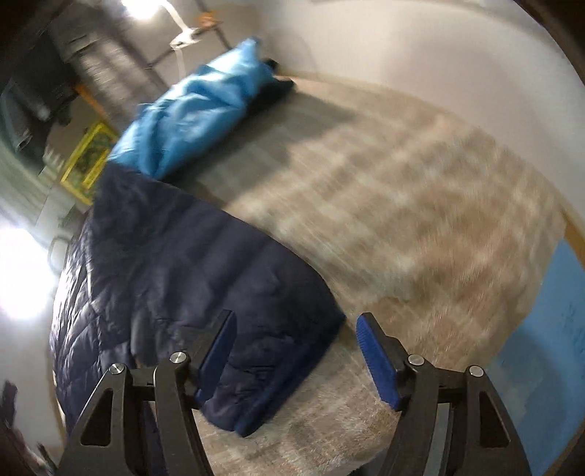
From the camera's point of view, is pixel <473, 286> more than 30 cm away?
No
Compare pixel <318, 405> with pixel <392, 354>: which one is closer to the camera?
Pixel <392, 354>
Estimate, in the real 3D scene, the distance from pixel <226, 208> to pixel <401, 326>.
19.5 cm
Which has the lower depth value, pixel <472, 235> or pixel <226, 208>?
Pixel <472, 235>
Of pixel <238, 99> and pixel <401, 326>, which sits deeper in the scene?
Pixel <238, 99>
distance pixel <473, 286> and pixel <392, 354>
10.0 cm
